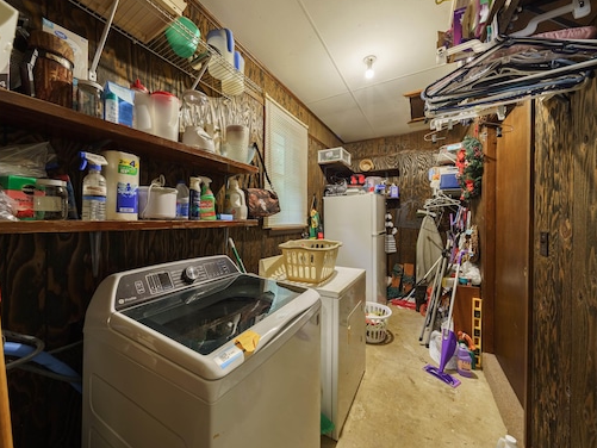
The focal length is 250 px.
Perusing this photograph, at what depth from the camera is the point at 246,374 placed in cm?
69

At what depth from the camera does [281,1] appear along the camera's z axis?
145cm

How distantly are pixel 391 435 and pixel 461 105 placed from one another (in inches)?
72.3

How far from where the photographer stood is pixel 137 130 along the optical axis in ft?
3.03

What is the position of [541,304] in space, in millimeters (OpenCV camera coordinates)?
(1114, 364, 1136)

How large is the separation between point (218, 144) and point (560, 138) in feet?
5.32

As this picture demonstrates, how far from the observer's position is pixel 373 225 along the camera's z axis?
10.3ft

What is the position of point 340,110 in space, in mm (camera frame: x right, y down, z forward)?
(508, -1384, 2938)

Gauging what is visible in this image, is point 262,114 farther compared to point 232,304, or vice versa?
point 262,114

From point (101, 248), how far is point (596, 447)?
196 cm

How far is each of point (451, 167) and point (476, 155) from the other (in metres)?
0.59

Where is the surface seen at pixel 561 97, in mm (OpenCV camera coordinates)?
(1081, -523, 992)

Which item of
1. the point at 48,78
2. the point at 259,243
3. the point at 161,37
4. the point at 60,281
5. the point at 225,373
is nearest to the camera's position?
the point at 225,373

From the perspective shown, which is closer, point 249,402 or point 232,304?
point 249,402

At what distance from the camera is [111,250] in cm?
110

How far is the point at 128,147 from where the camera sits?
3.47 feet

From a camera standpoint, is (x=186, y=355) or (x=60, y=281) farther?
(x=60, y=281)

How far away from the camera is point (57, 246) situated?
941mm

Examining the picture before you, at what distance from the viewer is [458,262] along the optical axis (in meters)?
2.29

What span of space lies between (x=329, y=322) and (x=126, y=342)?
100 cm

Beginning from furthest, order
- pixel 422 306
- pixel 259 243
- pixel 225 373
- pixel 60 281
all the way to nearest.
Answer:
pixel 422 306
pixel 259 243
pixel 60 281
pixel 225 373

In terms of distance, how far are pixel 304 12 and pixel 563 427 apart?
95.3 inches

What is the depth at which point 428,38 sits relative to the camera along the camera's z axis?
5.70 feet
